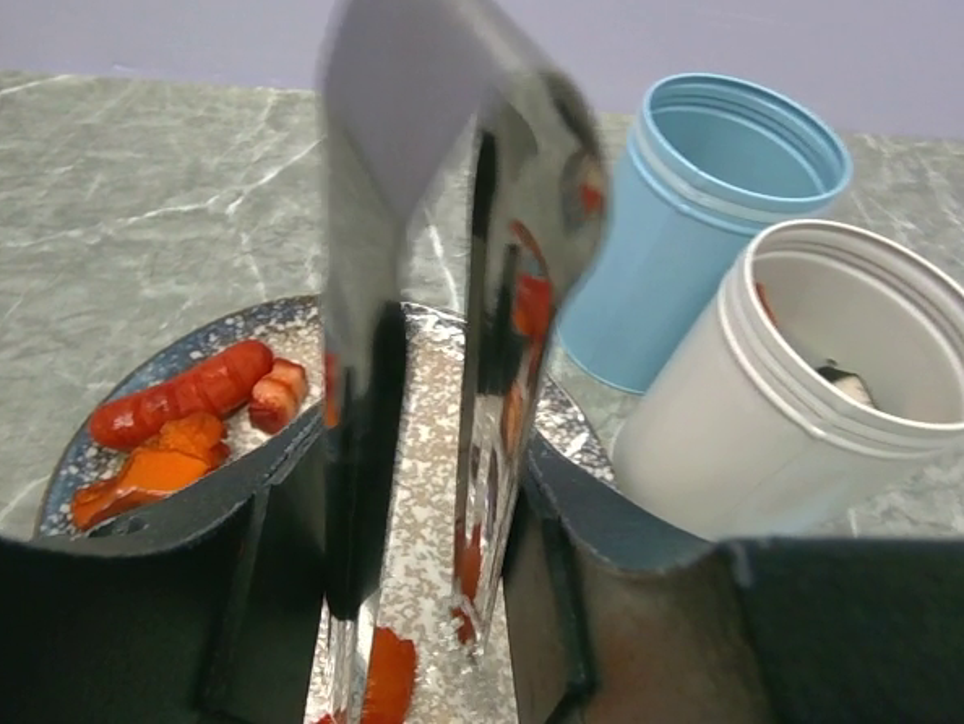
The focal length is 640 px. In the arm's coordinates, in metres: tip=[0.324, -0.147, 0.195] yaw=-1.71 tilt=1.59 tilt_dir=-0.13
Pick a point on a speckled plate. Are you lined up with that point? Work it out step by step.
Speckled plate: at (453, 692)
Going straight down, the gripper lands at: (358, 635)
Error right in the picture: about 0.043 m
Error up in the picture: about -0.022 m
Picture right, in the arm's axes = (cos(yaw), sin(yaw)) = (cos(-1.71), sin(-1.71)) = (-0.139, -0.990)
Picture up, in the arm's axes = (-sin(yaw), cos(yaw)) = (0.990, -0.139)
Move = error right * picture right + error up * picture up = 0.043 * (-0.139, -0.990) + (-0.022) * (0.990, -0.139) = (-0.028, -0.040) m
New position = tip + move = (0.324, -0.147) + (-0.028, -0.040) = (0.296, -0.187) m
Length of the move = sqrt((-0.028)^2 + (-0.040)^2) = 0.049 m
Lined up (within 0.02 m)? 0.049 >= 0.02, so no
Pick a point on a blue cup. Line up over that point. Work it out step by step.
Blue cup: at (727, 159)
Going straight down, the gripper lands at: (358, 635)
Error right in the picture: about 0.182 m
Error up in the picture: about 0.239 m
Picture right, in the arm's axes = (cos(yaw), sin(yaw)) = (cos(-1.71), sin(-1.71)) = (-0.139, -0.990)
Picture up, in the arm's axes = (-sin(yaw), cos(yaw)) = (0.990, -0.139)
Move = error right * picture right + error up * picture up = 0.182 * (-0.139, -0.990) + 0.239 * (0.990, -0.139) = (0.211, -0.213) m
New position = tip + move = (0.324, -0.147) + (0.211, -0.213) = (0.535, -0.360) m
Length of the move = sqrt(0.211^2 + (-0.213)^2) = 0.300 m
Lined up already (within 0.02 m)? 0.300 >= 0.02, so no
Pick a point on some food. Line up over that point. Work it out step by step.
Food: at (215, 387)
Going straight down, the gripper lands at: (358, 635)
Error right in the picture: about -0.084 m
Error up in the picture: about 0.099 m
Picture right, in the arm's axes = (cos(yaw), sin(yaw)) = (cos(-1.71), sin(-1.71)) = (-0.139, -0.990)
Picture up, in the arm's axes = (-sin(yaw), cos(yaw)) = (0.990, -0.139)
Move = error right * picture right + error up * picture up = -0.084 * (-0.139, -0.990) + 0.099 * (0.990, -0.139) = (0.110, 0.069) m
New position = tip + move = (0.324, -0.147) + (0.110, 0.069) = (0.434, -0.078) m
Length of the move = sqrt(0.110^2 + 0.069^2) = 0.130 m
Lined up already (within 0.02 m)? 0.130 >= 0.02, so no
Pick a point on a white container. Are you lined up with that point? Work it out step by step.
White container: at (742, 443)
Going straight down, the gripper lands at: (358, 635)
Error right in the picture: about 0.141 m
Error up in the picture: about 0.052 m
Picture right, in the arm's axes = (cos(yaw), sin(yaw)) = (cos(-1.71), sin(-1.71)) = (-0.139, -0.990)
Picture up, in the arm's axes = (-sin(yaw), cos(yaw)) = (0.990, -0.139)
Move = error right * picture right + error up * picture up = 0.141 * (-0.139, -0.990) + 0.052 * (0.990, -0.139) = (0.032, -0.147) m
New position = tip + move = (0.324, -0.147) + (0.032, -0.147) = (0.356, -0.294) m
Length of the move = sqrt(0.032^2 + (-0.147)^2) = 0.150 m
Lined up (within 0.02 m)? 0.150 >= 0.02, so no
